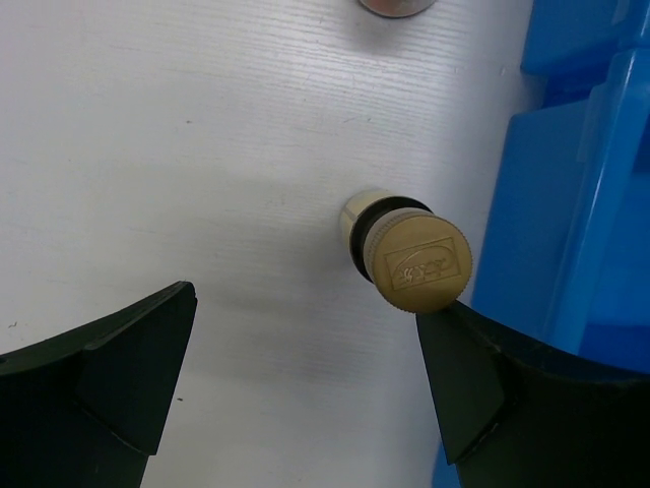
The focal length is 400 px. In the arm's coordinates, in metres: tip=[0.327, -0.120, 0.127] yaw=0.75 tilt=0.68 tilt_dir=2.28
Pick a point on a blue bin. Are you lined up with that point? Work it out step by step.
Blue bin: at (574, 35)
Where the gripper would land if it went straight down: (305, 237)
Error right in the picture ≈ 0.126 m
Error up in the picture ≈ 0.106 m
Picture right, in the arm's axes = (cos(yaw), sin(yaw)) = (cos(0.75), sin(0.75)) = (0.732, 0.682)
Picture up, in the arm's axes = (-sin(yaw), cos(yaw)) = (-0.682, 0.732)
Move = error right * picture right + error up * picture up = 0.126 * (0.732, 0.682) + 0.106 * (-0.682, 0.732) = (0.020, 0.164) m
New position = tip + move = (0.327, -0.120) + (0.020, 0.164) = (0.347, 0.044) m
Distance to move = sqrt(0.020^2 + 0.164^2) = 0.165 m
Lined up (within 0.02 m)? 0.165 >= 0.02, so no
